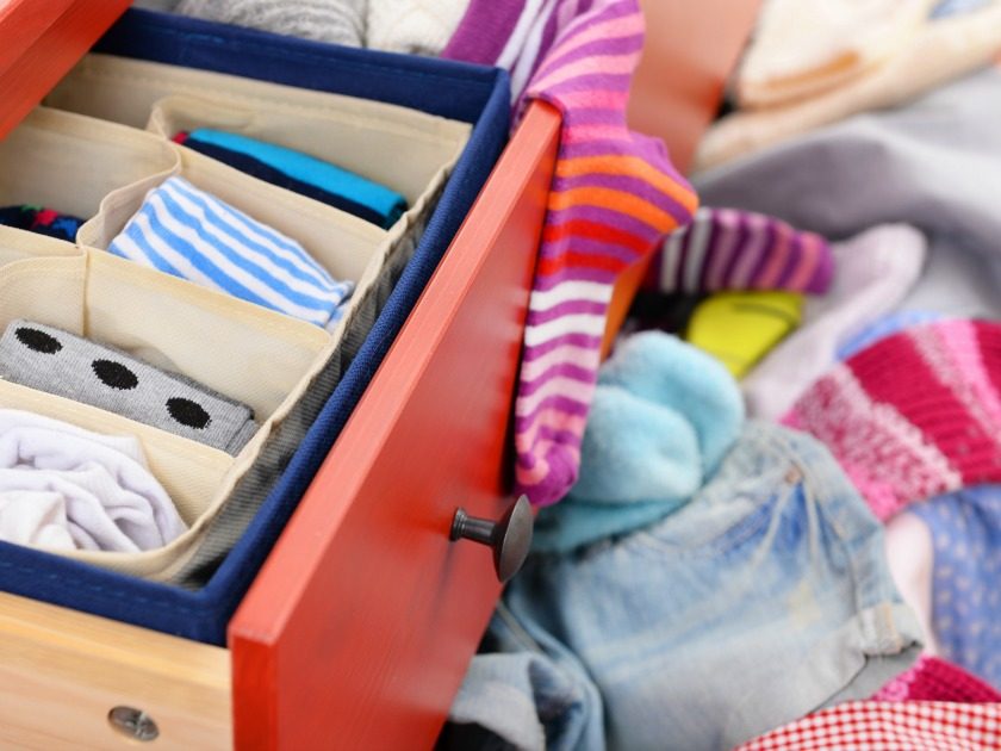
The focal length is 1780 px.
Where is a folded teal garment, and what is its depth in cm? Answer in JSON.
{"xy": [644, 441], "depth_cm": 92.7}
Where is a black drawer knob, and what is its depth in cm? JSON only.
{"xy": [499, 535], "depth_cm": 69.5}
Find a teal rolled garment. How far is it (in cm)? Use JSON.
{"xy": [312, 171], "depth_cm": 77.9}
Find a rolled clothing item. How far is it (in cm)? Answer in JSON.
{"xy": [229, 253], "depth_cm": 73.3}
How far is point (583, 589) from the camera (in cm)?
92.8
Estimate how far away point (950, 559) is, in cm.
94.5
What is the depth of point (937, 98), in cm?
120.3
